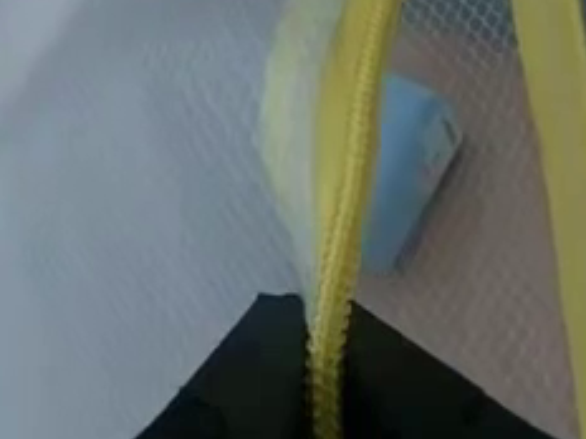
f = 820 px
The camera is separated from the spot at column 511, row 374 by 196 mm.
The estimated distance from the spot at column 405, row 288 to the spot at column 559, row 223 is 40 mm.
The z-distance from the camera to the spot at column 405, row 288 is 212 mm.
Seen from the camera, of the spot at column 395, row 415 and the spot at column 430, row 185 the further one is the spot at column 430, row 185.
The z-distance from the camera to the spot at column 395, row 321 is 211 mm.
